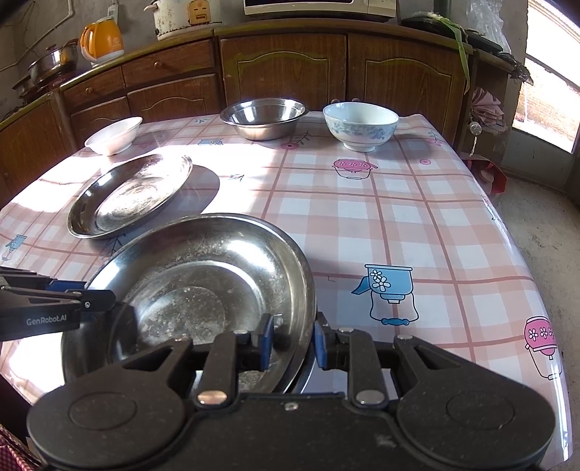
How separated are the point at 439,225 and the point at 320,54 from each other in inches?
24.88

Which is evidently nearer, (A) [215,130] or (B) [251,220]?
(B) [251,220]

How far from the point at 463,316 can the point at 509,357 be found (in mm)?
62

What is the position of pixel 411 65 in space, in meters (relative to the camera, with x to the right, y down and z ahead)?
(0.349, -0.545, 0.579)

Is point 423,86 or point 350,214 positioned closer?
point 350,214

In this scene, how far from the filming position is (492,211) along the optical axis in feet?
0.943

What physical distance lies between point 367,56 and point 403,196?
1.815 feet

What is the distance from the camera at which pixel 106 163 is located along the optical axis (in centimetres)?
47.3

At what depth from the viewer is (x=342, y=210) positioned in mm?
312

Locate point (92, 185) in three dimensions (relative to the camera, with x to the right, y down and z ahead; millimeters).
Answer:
(-342, -120, 364)

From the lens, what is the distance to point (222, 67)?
26.33 inches

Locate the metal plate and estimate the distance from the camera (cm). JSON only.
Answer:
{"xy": [218, 283], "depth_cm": 20.2}

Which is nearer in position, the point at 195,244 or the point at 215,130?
the point at 195,244

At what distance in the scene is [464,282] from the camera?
0.227m

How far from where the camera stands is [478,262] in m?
0.240

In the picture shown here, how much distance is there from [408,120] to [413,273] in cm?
46.4

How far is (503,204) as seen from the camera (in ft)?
3.489

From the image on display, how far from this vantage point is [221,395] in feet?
0.182

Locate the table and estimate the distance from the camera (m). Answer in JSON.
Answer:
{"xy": [363, 217], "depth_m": 0.302}
